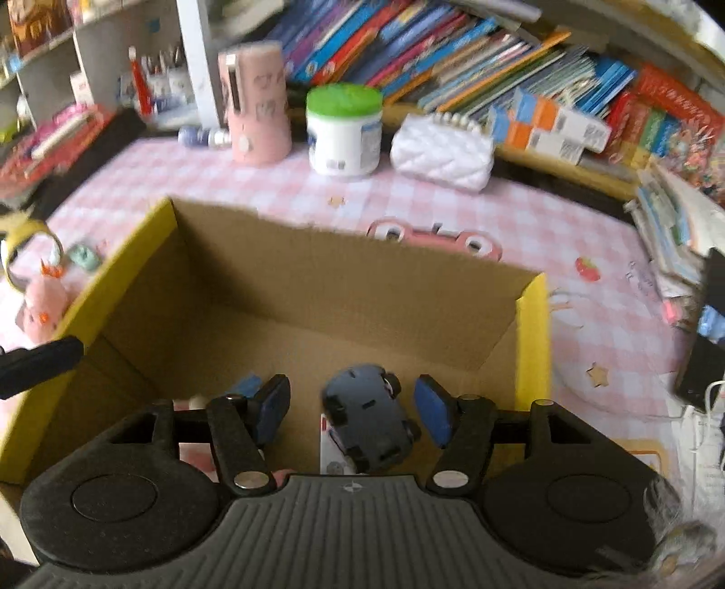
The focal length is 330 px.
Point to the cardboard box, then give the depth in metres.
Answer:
[280, 291], 0.239 metres

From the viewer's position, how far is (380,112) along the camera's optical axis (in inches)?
13.85

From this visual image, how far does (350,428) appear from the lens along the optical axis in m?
0.147

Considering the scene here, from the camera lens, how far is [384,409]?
6.09 inches

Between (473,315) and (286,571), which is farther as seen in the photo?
(473,315)

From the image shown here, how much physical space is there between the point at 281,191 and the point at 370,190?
0.356ft

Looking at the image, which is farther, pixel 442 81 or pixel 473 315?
pixel 442 81

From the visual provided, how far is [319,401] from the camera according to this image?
0.241 m

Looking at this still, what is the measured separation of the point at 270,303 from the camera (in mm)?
257

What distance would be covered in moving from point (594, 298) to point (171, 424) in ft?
1.269

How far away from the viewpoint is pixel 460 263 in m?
0.172

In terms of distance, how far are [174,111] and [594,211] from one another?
823mm

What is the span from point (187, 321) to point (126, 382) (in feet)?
0.252

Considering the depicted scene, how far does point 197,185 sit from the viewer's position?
1.350 feet

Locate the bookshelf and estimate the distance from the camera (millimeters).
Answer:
[453, 50], 371 millimeters

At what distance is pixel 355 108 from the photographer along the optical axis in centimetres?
34.0

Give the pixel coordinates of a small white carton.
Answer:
(331, 456)

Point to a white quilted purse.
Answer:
(442, 155)

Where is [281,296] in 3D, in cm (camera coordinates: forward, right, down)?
(24.6, -5.0, -0.3)

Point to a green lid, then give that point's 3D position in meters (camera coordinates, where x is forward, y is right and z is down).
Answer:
(344, 100), at (0.348, -0.006, -0.235)

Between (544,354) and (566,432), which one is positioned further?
(544,354)

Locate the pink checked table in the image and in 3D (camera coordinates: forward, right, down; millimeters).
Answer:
[453, 213], at (374, 121, -103)

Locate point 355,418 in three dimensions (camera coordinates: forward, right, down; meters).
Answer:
(0.150, 0.003, 0.054)
